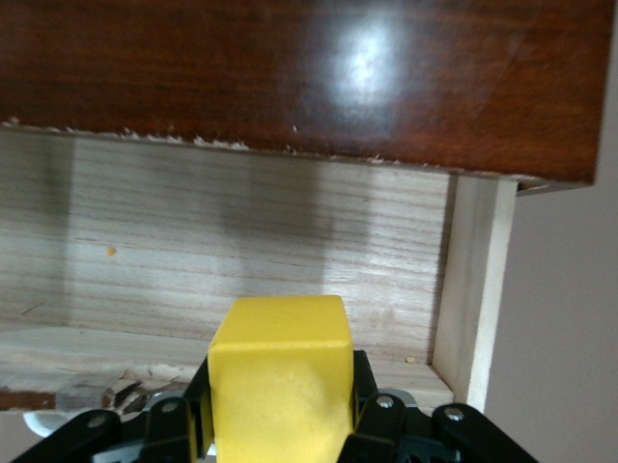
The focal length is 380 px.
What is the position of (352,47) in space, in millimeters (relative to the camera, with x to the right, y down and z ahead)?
(16, -73, 147)

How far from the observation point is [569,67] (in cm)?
14.9

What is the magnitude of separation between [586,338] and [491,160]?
0.833ft

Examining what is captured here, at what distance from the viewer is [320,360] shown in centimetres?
12.7

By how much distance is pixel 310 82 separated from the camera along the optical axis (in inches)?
5.80

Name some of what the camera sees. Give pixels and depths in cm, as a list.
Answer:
- light-wood drawer floor [241,251]: 23.8 cm
- yellow block [280,371]: 12.7 cm

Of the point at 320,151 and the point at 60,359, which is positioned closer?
the point at 320,151

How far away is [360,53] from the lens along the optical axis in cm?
14.7

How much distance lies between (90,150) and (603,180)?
383mm

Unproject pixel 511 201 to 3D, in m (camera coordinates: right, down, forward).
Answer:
(0.102, -0.016, 0.189)

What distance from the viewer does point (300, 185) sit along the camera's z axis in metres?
0.24

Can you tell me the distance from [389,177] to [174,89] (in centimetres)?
14.0

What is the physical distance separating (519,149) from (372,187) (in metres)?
0.10

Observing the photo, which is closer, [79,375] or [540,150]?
[540,150]

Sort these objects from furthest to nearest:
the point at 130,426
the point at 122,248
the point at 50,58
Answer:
the point at 122,248, the point at 50,58, the point at 130,426

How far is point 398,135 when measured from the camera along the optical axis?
14.8cm

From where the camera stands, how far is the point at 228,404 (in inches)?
5.01

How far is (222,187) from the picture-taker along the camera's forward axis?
0.776 ft
